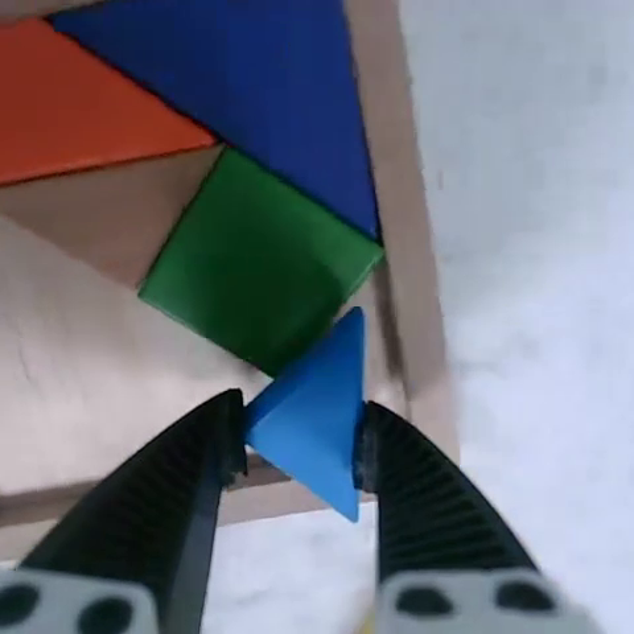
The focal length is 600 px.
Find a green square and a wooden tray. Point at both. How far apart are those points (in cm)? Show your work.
Green square: pixel (256, 270), depth ≈ 13.6 cm
Wooden tray: pixel (21, 370), depth ≈ 14.2 cm
Gap in the image plane ≈ 6.0 cm
Depth gap = 14.2 − 13.6 = 0.6 cm
Straight-line distance = √(gap in the image plane² + depth gap²) = √(6.0² + 0.6²) = 6.0 cm
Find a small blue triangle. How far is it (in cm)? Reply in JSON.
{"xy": [307, 415], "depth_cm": 11.7}
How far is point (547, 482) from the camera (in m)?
0.177
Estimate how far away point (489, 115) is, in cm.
13.8
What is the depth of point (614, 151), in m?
0.143
